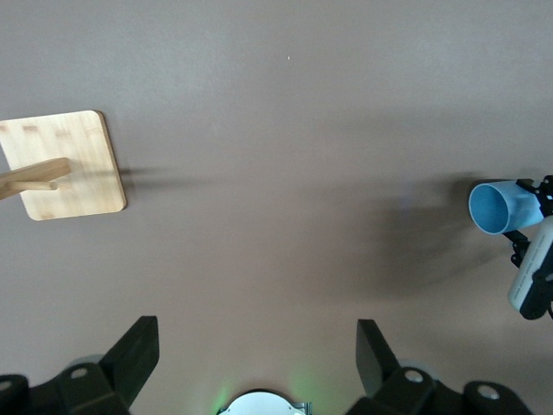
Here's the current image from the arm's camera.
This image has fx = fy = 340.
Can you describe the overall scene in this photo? The camera looks down on a plain greyish surface, with black gripper fingers reaching in from the bottom edge. Objects come into view at the left and right sides, including a wooden item and a blue cup held by a black mechanism. Shadows and a faint green glow fall on the surface.
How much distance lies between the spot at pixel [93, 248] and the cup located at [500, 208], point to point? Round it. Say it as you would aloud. Sixty-seven centimetres.
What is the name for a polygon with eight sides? An octagon
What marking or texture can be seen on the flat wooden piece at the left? It has a pale, natural wood grain.
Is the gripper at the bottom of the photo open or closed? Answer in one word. Open
